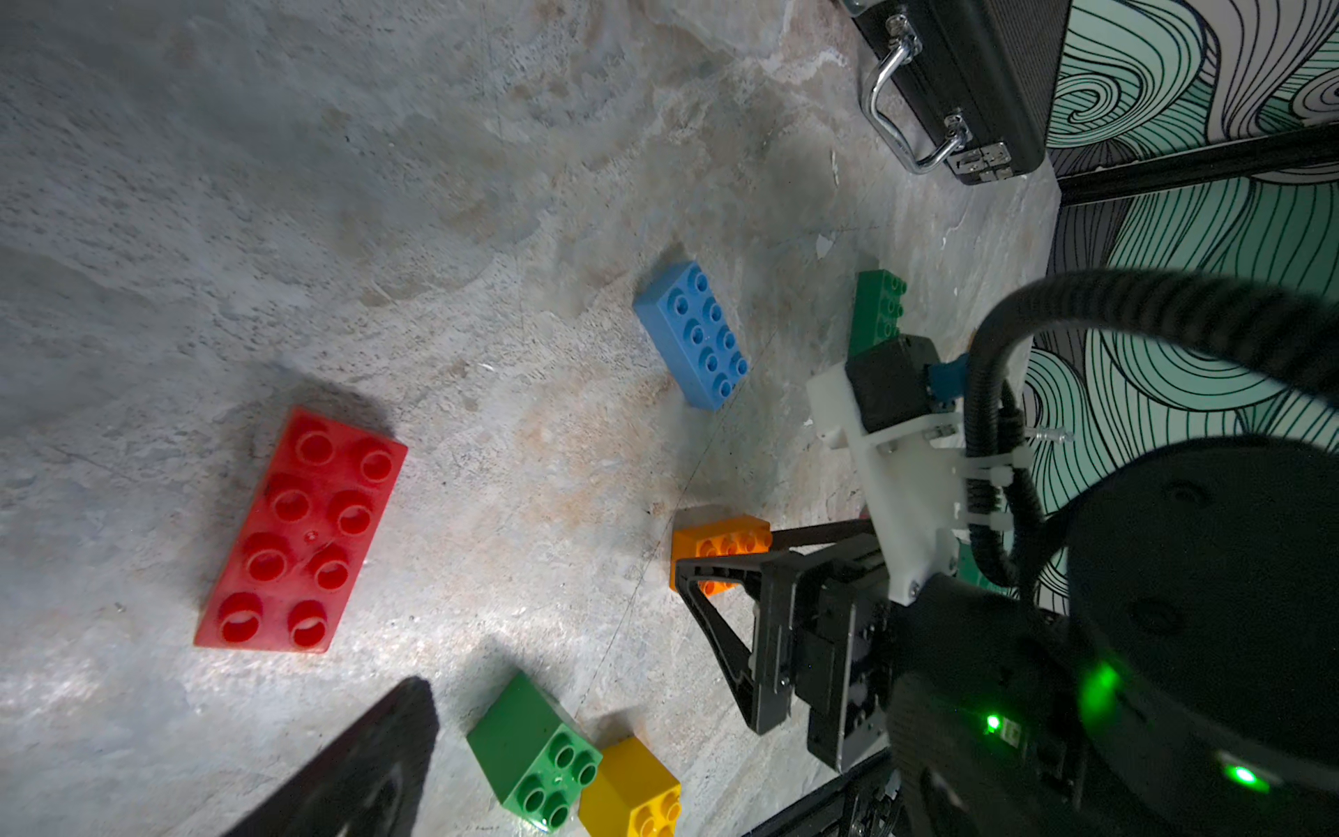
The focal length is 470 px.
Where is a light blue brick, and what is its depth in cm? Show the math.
Location: (681, 315)
Edge pixels: (660, 276), (730, 395)
Size in pixels = sqrt((730 - 660)**2 + (395 - 276)**2) = 138 px
True size ~ 6.6 cm
Distance = focal length * true size / size in pixels = 470 * 6.6 / 138 = 22.5 cm
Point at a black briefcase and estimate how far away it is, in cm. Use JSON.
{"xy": [969, 56], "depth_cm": 31.1}
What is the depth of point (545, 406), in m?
0.200
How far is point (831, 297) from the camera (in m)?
0.333
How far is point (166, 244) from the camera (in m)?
0.125
